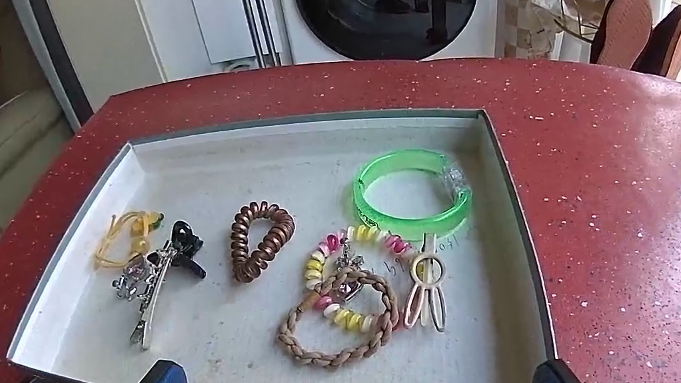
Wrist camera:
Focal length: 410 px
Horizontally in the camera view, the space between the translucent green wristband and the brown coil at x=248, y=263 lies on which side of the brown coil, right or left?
right
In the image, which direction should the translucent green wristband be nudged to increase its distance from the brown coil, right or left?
right
